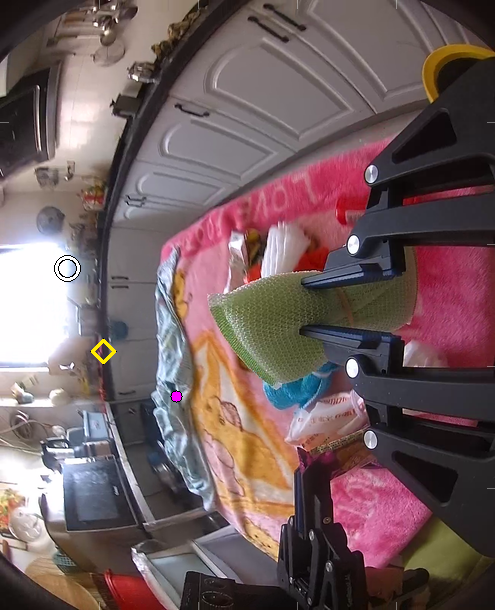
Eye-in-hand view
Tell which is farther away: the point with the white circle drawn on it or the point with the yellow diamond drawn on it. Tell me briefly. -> That would be the point with the white circle drawn on it.
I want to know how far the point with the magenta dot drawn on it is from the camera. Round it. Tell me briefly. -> The camera is 59 cm from the point with the magenta dot drawn on it.
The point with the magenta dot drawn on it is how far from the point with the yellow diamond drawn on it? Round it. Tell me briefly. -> Around 114 cm, point to point.
